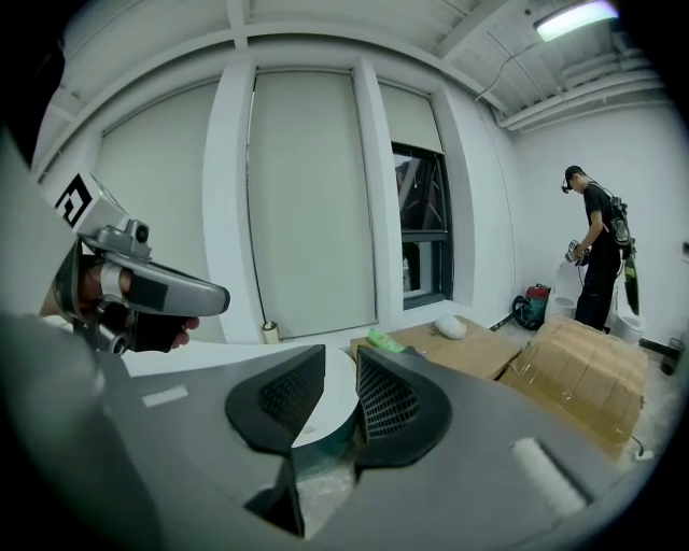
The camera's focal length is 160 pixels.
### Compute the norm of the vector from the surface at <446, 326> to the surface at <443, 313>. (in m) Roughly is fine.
0.57m

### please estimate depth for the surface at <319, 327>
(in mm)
1130mm

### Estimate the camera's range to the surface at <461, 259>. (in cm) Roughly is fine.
131cm

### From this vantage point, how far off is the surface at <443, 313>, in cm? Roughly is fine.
125cm

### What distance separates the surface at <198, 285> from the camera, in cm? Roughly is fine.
11cm

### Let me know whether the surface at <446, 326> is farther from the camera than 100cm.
No

